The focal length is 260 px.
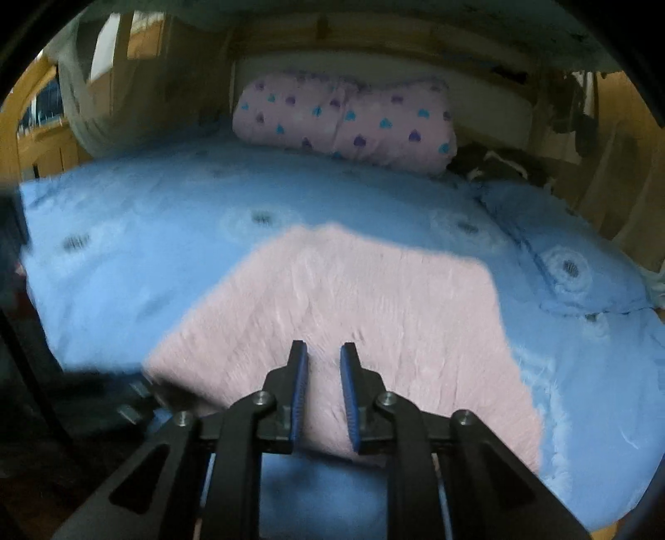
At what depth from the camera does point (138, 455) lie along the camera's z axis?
44mm

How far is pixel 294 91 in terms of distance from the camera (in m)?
0.73

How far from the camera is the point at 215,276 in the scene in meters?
0.23

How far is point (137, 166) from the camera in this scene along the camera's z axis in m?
0.64

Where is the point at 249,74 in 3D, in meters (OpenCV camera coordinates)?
(-0.453, -1.320, 1.158)

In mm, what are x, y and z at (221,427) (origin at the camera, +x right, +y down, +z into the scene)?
(-29, 42, 62)

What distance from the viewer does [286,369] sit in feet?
0.33

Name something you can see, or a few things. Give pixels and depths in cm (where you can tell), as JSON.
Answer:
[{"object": "sweater", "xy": [374, 299], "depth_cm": 18.4}, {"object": "blue pillow", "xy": [561, 249]}]

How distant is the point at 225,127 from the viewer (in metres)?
1.29

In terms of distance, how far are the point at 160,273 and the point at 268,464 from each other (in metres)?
0.21

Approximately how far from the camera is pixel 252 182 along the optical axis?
489 mm

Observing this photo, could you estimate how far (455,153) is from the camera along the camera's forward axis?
0.72m

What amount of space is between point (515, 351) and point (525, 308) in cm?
9.6

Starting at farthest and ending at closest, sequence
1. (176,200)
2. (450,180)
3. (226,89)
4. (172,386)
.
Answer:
(226,89), (450,180), (176,200), (172,386)

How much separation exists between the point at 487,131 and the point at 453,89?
0.28m

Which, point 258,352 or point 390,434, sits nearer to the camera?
point 390,434

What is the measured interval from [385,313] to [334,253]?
85mm

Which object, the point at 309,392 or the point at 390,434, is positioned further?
the point at 309,392
